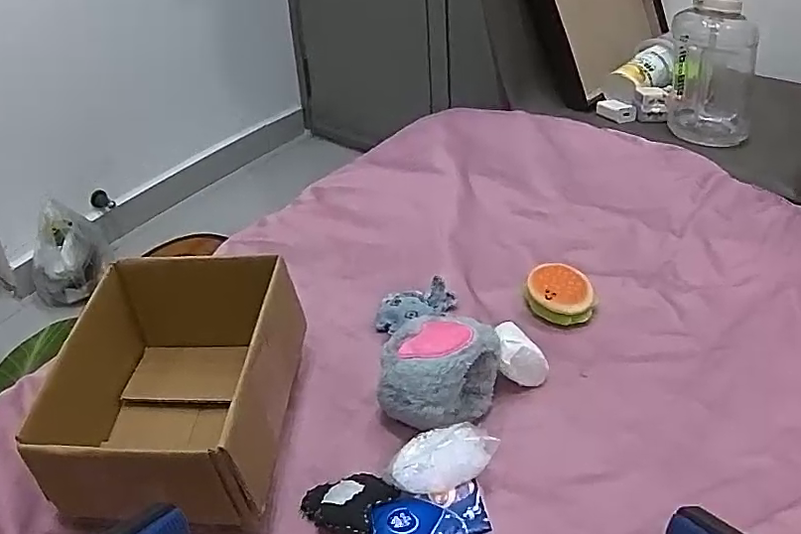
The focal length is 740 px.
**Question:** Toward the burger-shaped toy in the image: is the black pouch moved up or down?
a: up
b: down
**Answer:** a

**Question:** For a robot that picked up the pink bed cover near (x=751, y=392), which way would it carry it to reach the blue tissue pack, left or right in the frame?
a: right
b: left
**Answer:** b

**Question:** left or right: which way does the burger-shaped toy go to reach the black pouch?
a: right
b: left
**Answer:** b

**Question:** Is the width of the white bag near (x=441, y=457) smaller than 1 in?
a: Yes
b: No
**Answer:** b

